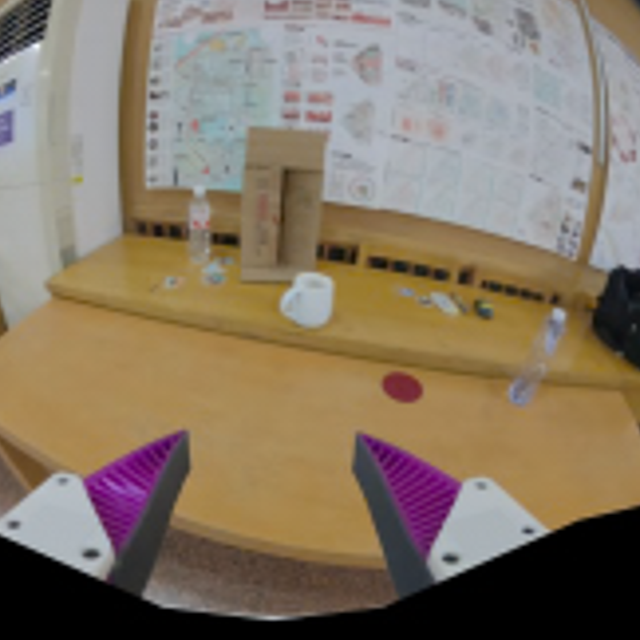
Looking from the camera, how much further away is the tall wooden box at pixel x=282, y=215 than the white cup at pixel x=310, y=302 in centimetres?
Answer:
25.2 centimetres
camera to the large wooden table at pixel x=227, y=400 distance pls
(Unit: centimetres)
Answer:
59.5 centimetres
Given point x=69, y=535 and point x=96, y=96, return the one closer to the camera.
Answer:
Point x=69, y=535
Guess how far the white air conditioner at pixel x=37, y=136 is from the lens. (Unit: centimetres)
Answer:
60.9 centimetres
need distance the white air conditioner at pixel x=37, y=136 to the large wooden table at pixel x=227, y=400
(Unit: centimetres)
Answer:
90.0 centimetres
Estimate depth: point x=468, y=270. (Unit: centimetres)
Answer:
114.2 centimetres
